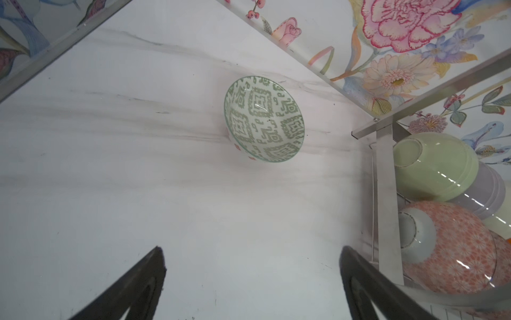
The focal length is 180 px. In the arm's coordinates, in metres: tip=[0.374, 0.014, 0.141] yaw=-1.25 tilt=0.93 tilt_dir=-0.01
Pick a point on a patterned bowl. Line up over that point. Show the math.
Patterned bowl: pixel (261, 111)
Where the gripper would land: (204, 246)
Offset right in the image ≈ 0.068 m
Offset up in the image ≈ 0.181 m
Image right, in the arm's axes = (cos(yaw), sin(yaw)) = (cos(-1.25), sin(-1.25)) = (0.315, -0.949)
Image up, in the arm's axes = (-sin(yaw), cos(yaw)) = (0.949, 0.315)
Move = offset right * image right + offset up * image up = 0.068 * (0.315, -0.949) + 0.181 * (0.949, 0.315) = (0.193, -0.008) m
New position = tip + move = (0.374, 0.014) + (0.193, -0.008) = (0.567, 0.006) m
Distance to move = sqrt(0.193^2 + (-0.008)^2) = 0.193 m
Already lined up (within 0.02 m)? 0.193 >= 0.02, so no
